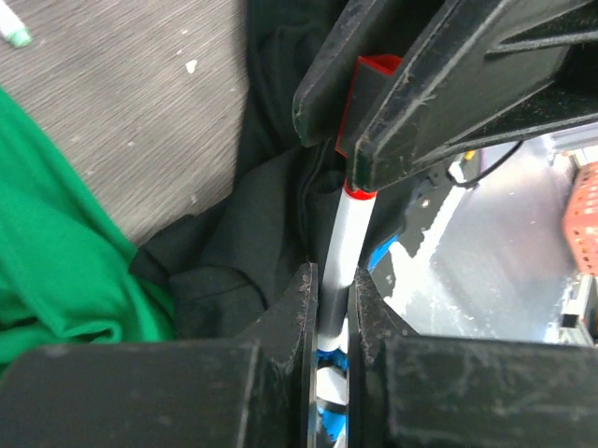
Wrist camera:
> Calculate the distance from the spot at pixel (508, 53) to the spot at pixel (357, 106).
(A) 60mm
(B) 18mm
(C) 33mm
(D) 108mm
(C) 33mm
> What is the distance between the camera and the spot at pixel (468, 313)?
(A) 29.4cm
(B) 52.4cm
(B) 52.4cm
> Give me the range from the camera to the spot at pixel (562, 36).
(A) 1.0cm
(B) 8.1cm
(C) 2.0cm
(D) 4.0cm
(B) 8.1cm
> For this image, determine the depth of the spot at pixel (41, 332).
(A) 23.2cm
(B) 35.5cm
(A) 23.2cm
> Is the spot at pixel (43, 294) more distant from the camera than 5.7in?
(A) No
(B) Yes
(B) Yes
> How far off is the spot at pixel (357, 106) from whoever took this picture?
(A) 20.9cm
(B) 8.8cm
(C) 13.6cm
(B) 8.8cm
